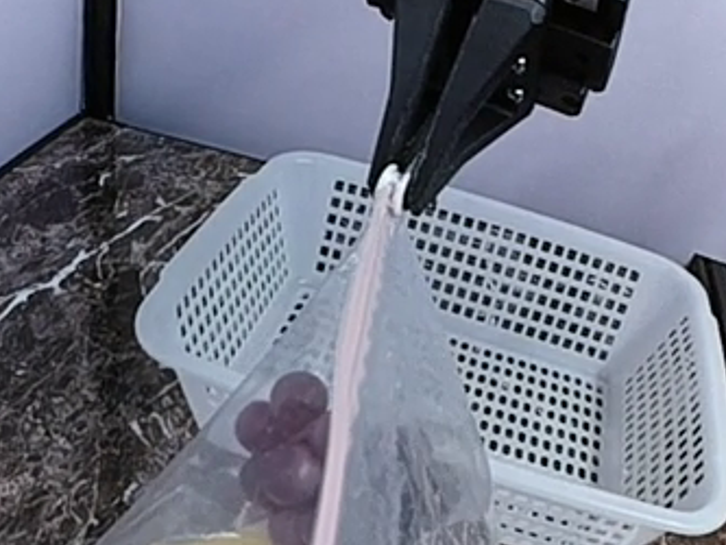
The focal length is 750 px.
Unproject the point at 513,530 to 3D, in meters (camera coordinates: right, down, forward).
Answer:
(0.090, 0.149, 0.414)

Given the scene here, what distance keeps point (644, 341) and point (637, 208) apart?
0.271m

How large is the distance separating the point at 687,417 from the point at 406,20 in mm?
325

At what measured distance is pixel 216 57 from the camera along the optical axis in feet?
2.649

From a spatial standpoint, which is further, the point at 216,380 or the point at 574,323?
the point at 574,323

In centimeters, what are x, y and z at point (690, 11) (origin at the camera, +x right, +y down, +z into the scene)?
(32.2, -25.0, 65.5)

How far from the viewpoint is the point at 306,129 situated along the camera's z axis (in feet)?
2.706

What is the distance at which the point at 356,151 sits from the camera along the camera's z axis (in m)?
0.824

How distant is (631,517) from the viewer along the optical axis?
13.52 inches

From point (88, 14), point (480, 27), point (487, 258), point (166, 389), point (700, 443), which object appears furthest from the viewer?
point (88, 14)

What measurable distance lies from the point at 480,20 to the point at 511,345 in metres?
0.386

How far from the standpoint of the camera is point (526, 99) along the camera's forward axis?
0.278 metres

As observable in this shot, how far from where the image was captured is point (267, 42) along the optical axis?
30.84 inches

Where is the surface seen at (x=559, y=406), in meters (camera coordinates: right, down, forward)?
(0.148, 0.100, 0.546)

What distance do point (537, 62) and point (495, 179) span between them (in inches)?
21.81

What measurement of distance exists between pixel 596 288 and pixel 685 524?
253 mm

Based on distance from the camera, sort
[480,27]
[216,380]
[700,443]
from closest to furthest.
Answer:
[480,27], [216,380], [700,443]

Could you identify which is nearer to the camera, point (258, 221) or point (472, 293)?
point (258, 221)

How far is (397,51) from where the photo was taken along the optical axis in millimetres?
248

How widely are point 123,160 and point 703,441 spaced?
1.958ft

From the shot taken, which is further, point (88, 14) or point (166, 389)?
point (88, 14)

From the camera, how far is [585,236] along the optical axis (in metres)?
0.555

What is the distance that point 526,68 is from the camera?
0.849 ft
